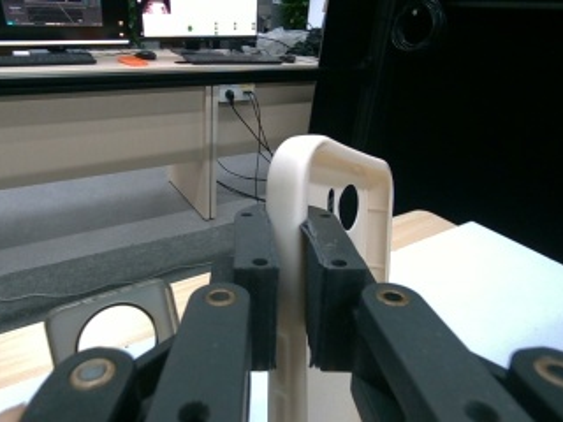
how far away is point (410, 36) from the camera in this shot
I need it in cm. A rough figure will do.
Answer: 130 cm
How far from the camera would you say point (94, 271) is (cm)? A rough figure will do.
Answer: 150 cm
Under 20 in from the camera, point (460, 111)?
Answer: no
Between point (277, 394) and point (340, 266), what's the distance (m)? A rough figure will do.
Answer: 0.04 m
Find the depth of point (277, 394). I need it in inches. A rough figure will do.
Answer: 4 in
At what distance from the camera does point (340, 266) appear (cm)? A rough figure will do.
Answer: 8 cm
